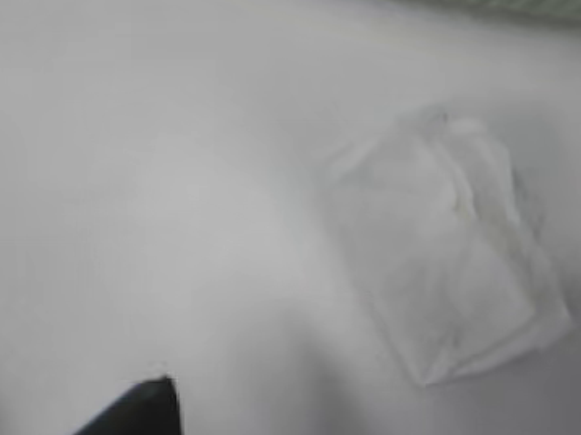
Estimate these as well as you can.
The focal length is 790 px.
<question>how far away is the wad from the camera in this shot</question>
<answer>8 inches.</answer>
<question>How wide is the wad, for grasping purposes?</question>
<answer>2 inches.</answer>
